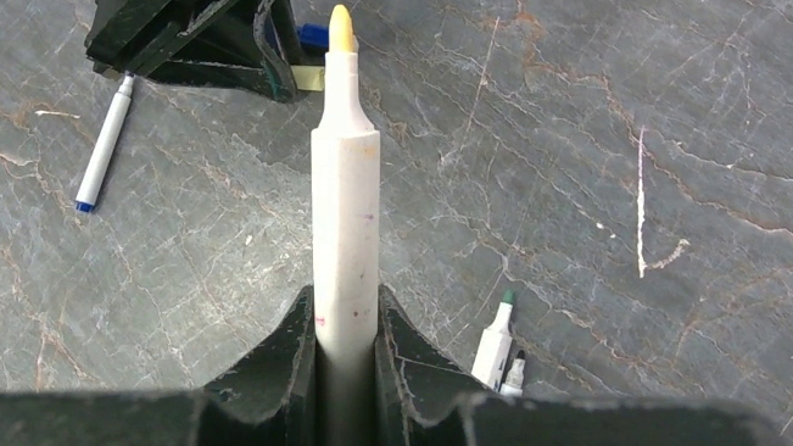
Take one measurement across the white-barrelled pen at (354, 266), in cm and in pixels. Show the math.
Actual span ≈ 1.2 cm
Edges: (313, 266), (378, 266)
Span in the image = 378 − 313 = 65 px
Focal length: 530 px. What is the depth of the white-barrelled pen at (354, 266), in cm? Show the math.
Distance = focal length × actual span / span in the image = 530 × 1.2 / 65 = 9.8 cm
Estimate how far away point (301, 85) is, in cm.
28.0
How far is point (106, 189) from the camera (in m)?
0.302
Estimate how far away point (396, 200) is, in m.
0.260
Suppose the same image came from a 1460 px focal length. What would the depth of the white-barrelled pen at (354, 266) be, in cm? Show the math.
Distance = focal length × actual span / span in the image = 1460 × 1.2 / 65 = 27.0 cm
